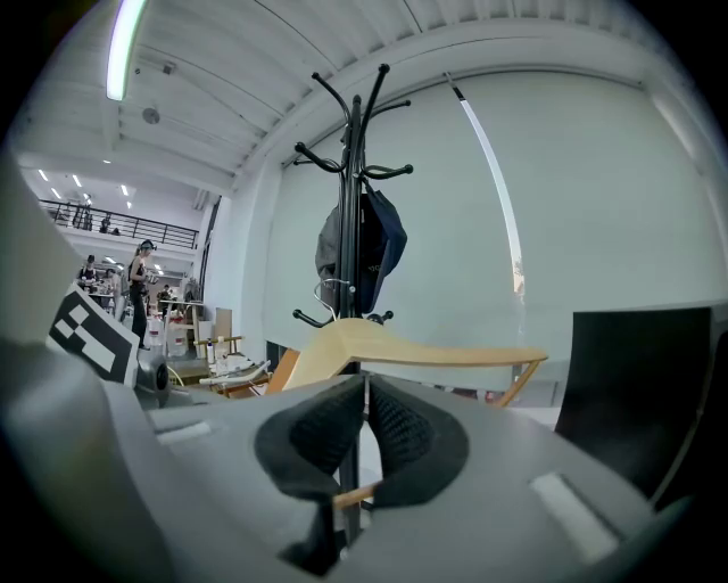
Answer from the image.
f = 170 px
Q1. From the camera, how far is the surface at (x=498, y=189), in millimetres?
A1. The photo places the surface at (x=498, y=189) at a depth of 551 mm.

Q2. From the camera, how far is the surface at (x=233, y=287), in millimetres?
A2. The photo places the surface at (x=233, y=287) at a depth of 1422 mm.

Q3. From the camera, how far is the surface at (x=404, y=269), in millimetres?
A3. The photo places the surface at (x=404, y=269) at a depth of 756 mm.

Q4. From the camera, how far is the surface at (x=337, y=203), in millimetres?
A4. The photo places the surface at (x=337, y=203) at a depth of 1034 mm.

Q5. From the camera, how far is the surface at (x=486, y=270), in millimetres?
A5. The photo places the surface at (x=486, y=270) at a depth of 574 mm.

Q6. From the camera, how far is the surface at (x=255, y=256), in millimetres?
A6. The photo places the surface at (x=255, y=256) at a depth of 1376 mm.

